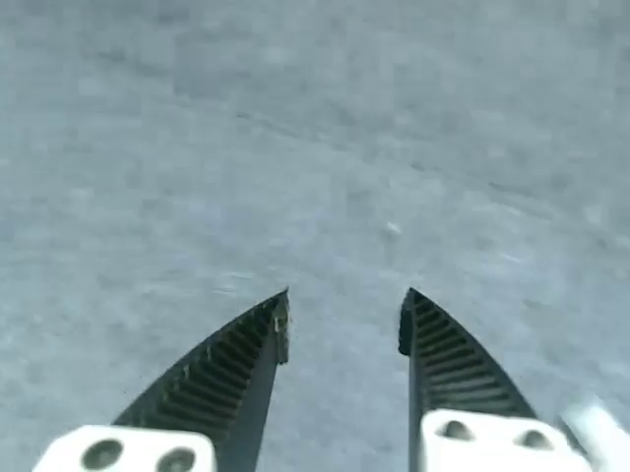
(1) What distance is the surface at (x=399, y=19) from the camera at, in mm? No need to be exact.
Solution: The distance between the lens and the surface at (x=399, y=19) is 199 mm.
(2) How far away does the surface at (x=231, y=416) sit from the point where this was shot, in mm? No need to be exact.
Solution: The distance from the camera to the surface at (x=231, y=416) is 83 mm.
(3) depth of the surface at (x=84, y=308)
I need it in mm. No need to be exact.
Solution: From the look of it, the surface at (x=84, y=308) is 251 mm from the camera.
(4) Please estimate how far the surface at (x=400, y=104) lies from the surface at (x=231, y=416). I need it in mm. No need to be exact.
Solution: The segment joining the surface at (x=400, y=104) and the surface at (x=231, y=416) has a length of 160 mm.
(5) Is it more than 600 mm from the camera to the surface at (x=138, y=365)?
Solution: no
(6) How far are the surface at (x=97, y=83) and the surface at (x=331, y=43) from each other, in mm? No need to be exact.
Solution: The straight-line distance between the surface at (x=97, y=83) and the surface at (x=331, y=43) is 127 mm.
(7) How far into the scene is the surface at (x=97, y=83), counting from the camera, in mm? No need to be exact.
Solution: From where the picture was taken, the surface at (x=97, y=83) is about 238 mm away.
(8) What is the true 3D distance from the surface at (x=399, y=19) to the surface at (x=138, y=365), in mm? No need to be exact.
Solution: The vector from the surface at (x=399, y=19) to the surface at (x=138, y=365) has a length of 221 mm.
